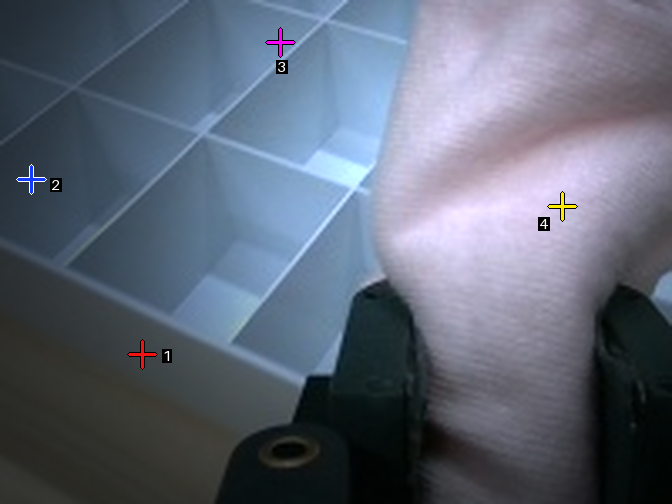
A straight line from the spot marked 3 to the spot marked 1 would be seven inches long.
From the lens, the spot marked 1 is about nine inches away.
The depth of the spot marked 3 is thirteen inches.
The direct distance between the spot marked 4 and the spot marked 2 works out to ten inches.
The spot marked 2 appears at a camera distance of eleven inches.
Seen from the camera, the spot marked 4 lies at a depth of three inches.
